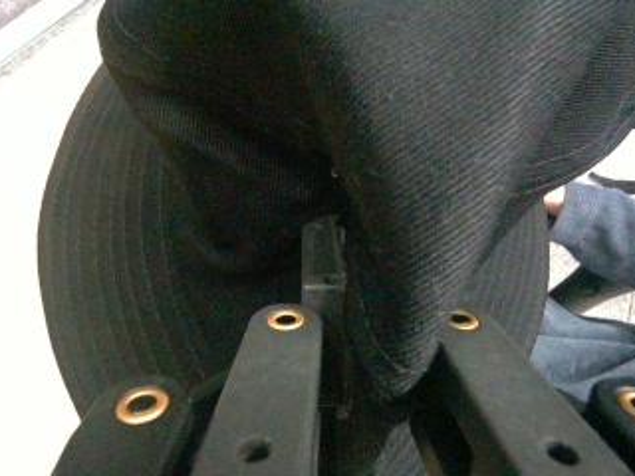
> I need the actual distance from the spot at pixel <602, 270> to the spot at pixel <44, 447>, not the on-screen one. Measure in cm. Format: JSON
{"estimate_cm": 64.6}
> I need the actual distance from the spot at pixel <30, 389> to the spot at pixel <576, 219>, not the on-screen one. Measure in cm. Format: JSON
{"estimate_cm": 60.8}
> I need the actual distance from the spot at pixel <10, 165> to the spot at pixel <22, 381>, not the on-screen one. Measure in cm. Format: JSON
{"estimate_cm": 23.1}
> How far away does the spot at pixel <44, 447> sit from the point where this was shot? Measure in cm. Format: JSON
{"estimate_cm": 36.1}
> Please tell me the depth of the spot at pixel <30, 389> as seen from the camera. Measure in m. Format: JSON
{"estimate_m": 0.375}
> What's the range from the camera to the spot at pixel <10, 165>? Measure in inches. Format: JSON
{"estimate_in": 17.9}
